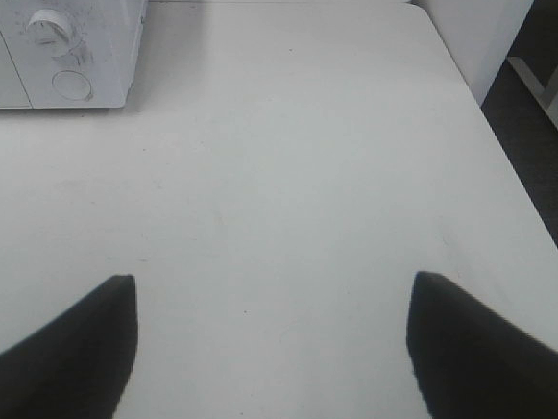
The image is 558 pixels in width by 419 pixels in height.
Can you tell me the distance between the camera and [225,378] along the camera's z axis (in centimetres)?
35.6

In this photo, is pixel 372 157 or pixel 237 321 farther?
pixel 372 157

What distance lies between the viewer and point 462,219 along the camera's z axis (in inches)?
18.02

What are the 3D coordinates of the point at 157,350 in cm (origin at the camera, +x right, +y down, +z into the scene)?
(-9.1, 10.5, 36.6)

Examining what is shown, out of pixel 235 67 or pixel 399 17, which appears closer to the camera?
pixel 235 67

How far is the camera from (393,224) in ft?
1.474

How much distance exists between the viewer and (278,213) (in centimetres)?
44.8

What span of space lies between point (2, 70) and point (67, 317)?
1.460 ft

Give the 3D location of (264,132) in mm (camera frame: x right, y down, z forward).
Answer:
(-16, -83, 513)

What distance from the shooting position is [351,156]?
50.0 cm

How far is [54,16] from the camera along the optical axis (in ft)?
1.312

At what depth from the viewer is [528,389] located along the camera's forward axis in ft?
0.242

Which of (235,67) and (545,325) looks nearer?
(545,325)

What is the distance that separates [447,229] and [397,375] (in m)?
0.150

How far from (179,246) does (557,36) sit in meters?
2.236

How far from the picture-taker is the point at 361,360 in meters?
0.369

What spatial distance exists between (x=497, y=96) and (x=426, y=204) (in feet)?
4.966

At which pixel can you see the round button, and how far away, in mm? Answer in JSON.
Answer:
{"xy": [70, 86], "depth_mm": 468}
